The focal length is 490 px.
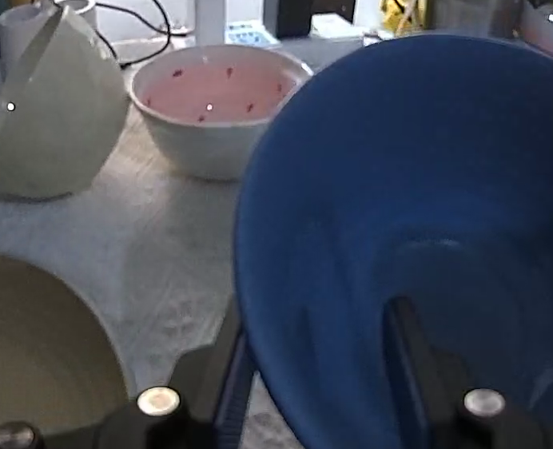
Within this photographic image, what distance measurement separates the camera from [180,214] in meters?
0.29

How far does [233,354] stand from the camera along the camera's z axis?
9.5 centimetres

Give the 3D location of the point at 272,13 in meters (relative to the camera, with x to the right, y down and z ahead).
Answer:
(-0.006, -0.194, 0.423)

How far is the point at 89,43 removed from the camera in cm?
24.4

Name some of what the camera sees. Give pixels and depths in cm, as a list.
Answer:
- blue bowl (473,185): 17.4 cm

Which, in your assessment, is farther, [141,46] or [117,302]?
[141,46]

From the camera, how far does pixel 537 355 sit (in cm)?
15.7

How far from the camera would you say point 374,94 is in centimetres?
15.2

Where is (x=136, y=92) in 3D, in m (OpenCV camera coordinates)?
(-0.088, -0.081, 0.289)

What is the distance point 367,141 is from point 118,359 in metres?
0.11

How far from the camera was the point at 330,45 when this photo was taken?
444mm

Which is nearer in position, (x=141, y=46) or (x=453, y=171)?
(x=453, y=171)

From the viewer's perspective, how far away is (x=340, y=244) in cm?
15.5

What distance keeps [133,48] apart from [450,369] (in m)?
0.45

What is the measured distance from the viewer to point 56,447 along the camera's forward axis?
7.4cm

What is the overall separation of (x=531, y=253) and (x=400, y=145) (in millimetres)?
68

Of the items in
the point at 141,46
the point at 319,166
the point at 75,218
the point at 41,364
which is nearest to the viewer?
the point at 319,166

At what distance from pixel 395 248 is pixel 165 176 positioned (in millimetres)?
187
